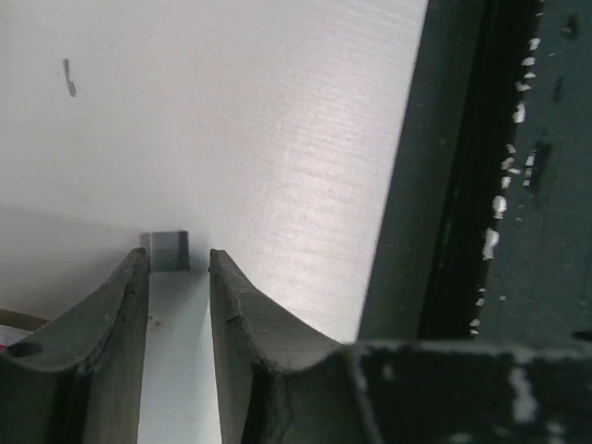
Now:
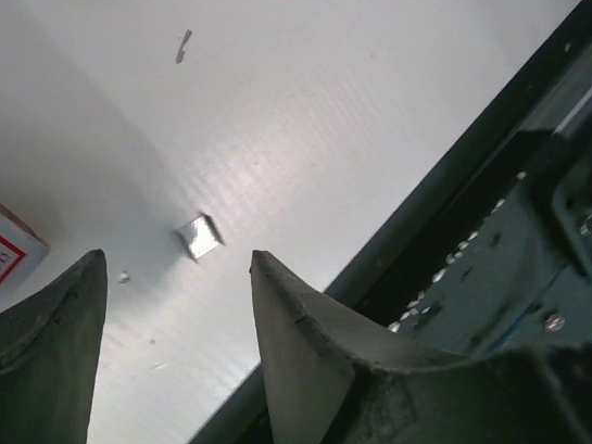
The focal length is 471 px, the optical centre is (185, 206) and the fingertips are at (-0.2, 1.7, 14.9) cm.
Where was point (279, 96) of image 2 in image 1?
[194, 59]
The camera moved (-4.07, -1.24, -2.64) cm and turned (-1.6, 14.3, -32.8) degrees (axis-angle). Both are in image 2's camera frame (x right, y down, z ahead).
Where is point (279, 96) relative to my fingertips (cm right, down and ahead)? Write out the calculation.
Same point in image 1: (194, 59)
Lens distortion: small
With the camera's turn undone = (194, 59) rotated by (1.6, -14.3, 32.8) degrees = (165, 40)
Disparity in x = 165 - 279 = -114 px
Pixels from centre = 165 - 185 = -20 px
Depth = (focal length * move right - pixels from centre * move ahead) / disparity = (471 * (-4.07) - (-20) * (-2.64)) / (-114) = (-1916.97 - 52.8) / (-114) = -1969.77 / (-114) = 17.3 cm
Right of the camera = (x - centre x) * depth / focal length = (279 - 185) * 17.3 / 471 = 3.5 cm
Down from the camera = (y - centre y) * depth / focal length = (96 - 206) * 17.3 / 471 = -4.0 cm
Offset = (right, down, depth) - fingertips = (3.5, -4.0, 17.3) - (-0.2, 1.7, 14.9) = (3.7, -5.7, 2.4) cm
Between the fingers? no
